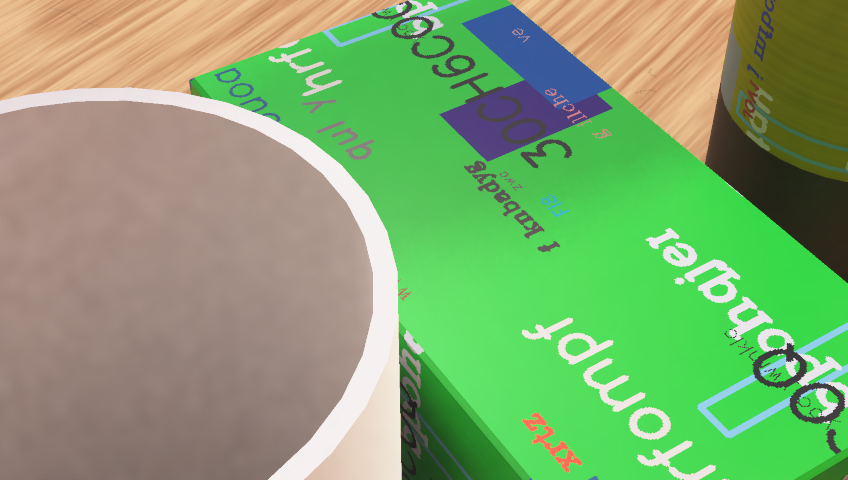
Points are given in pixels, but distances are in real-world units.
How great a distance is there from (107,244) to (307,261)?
0.116ft

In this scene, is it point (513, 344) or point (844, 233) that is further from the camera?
point (844, 233)

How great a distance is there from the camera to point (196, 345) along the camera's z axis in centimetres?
22.6

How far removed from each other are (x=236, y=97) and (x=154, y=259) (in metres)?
0.042

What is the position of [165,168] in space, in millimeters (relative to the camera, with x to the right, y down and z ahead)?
(-38, -11, 199)

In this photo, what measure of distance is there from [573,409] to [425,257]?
3.7 centimetres

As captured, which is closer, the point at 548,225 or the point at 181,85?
the point at 548,225

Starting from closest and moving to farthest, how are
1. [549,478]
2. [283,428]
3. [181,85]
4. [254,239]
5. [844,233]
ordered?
[549,478] → [254,239] → [283,428] → [844,233] → [181,85]

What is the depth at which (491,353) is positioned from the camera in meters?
0.198

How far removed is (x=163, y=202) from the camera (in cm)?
20.4

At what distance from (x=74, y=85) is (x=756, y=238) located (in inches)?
8.66

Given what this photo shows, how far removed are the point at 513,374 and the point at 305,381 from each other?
1.58 inches

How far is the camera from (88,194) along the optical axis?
202mm

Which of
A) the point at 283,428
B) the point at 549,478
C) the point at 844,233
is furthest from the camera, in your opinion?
the point at 844,233

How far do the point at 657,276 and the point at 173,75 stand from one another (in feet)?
0.665

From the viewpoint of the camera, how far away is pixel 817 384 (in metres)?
0.194

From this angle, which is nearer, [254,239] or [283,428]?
[254,239]

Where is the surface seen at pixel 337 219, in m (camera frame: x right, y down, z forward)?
(-0.012, -0.003, 0.181)

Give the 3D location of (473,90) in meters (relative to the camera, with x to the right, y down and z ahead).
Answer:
(0.009, -0.027, 0.243)

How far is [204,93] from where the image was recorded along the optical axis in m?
0.243

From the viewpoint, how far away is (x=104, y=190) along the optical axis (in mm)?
202

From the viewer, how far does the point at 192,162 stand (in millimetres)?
197

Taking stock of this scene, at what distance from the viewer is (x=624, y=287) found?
20.8 cm
